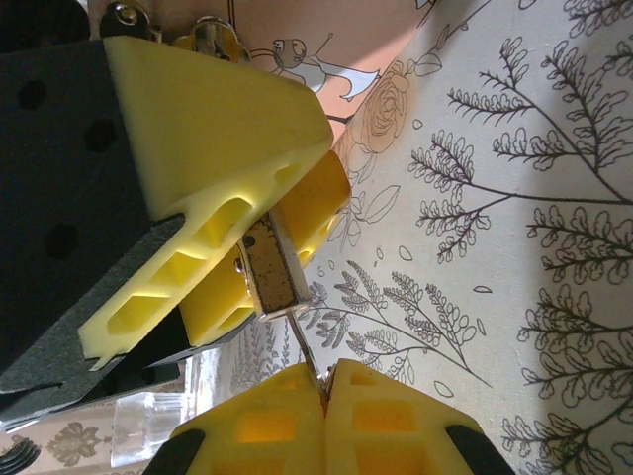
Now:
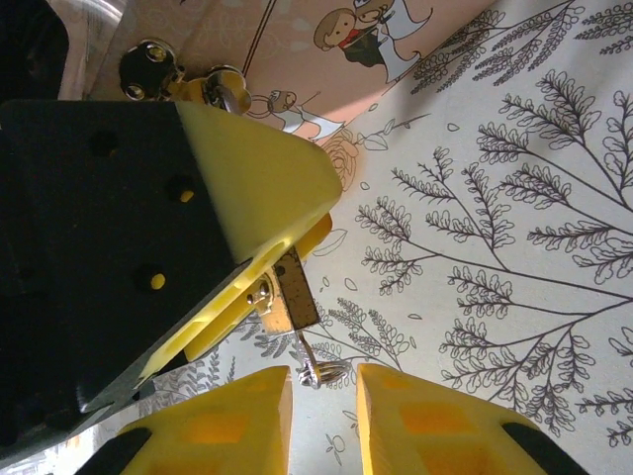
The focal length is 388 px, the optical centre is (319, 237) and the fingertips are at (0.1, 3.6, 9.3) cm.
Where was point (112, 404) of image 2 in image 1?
[59, 385]
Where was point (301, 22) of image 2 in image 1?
out of view
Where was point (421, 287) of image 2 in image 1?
[490, 246]
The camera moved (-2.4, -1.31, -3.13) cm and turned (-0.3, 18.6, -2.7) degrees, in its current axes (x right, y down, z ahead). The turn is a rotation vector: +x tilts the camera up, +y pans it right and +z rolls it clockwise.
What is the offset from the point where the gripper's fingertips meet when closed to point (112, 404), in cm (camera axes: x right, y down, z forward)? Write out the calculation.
Match in image 1: (59, 385)
Lens distortion: small
Corrected for the turn = (59, 385) rotated by (0.3, -18.6, 2.7) degrees = (-195, 416)
Parallax in x = -195 − 112 = -307 px
Pixels from centre = -195 − 319 = -514 px
Depth = (focal length × move right − pixels from centre × move ahead) ÷ parallax = (388 × (-2.4) − (-514) × (-3.13)) ÷ (-307) = (-931.2 − 1608.82) ÷ (-307) = -2540.02 ÷ (-307) = 8.3 cm
Right of the camera = (x − centre x) × depth ÷ focal length = (112 − 319) × 8.3 ÷ 388 = -4.4 cm
Down from the camera = (y − centre y) × depth ÷ focal length = (404 − 237) × 8.3 ÷ 388 = 3.6 cm
From the fingertips = (right, down, depth) − fingertips = (-4.4, 3.6, 8.3) − (0.1, 3.6, 9.3) = (-4.5, 0.0, -1.0) cm
Between the fingers? maybe
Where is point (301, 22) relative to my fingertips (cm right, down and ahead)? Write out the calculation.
Match in image 1: out of view, so can't triangulate
Estimated depth ≈ 10.4 cm
Right of the camera = (x − centre x) × depth ÷ focal length = (301 − 319) × 10.4 ÷ 388 = -0.5 cm
Down from the camera = (y − centre y) × depth ÷ focal length = (22 − 237) × 10.4 ÷ 388 = -5.8 cm
From the fingertips = (right, down, depth) − fingertips = (-0.5, -5.8, 10.4) − (0.1, 3.6, 9.3) = (-0.6, -9.4, 1.1) cm
Between the fingers? no
